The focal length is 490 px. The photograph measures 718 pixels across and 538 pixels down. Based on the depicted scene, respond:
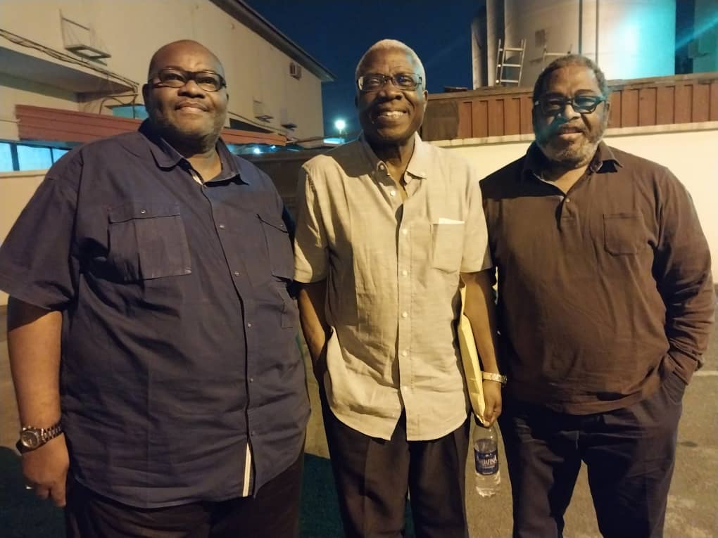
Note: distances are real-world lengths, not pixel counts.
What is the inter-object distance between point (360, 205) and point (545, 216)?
774 millimetres

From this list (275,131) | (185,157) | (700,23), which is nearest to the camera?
(185,157)

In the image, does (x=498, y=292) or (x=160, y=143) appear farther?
(x=498, y=292)

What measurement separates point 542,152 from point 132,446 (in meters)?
1.97

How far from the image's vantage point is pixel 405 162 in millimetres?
2076

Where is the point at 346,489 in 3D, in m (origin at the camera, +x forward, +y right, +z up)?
(2.10, -0.05, -0.95)

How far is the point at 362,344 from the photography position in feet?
6.66

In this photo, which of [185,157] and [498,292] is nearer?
[185,157]

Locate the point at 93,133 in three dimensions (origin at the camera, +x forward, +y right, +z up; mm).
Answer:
(13047, -7090, 3616)

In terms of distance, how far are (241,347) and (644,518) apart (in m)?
1.84

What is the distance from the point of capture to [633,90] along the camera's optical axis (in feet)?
33.2

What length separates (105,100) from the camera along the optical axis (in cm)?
1517

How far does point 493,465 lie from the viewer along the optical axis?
7.59ft

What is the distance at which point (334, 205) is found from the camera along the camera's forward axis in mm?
2035

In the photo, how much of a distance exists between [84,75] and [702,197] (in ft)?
51.6

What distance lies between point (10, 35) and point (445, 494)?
1447 cm

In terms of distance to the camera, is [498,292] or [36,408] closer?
[36,408]

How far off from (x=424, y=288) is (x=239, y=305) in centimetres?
74

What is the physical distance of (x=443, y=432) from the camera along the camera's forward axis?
6.71 ft

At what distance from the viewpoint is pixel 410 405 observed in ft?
6.53

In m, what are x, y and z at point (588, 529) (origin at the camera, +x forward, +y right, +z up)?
(2.68, 1.26, -1.43)

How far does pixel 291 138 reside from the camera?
2638cm

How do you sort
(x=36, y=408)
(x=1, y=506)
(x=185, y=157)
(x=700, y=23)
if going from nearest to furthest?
(x=36, y=408) → (x=185, y=157) → (x=1, y=506) → (x=700, y=23)
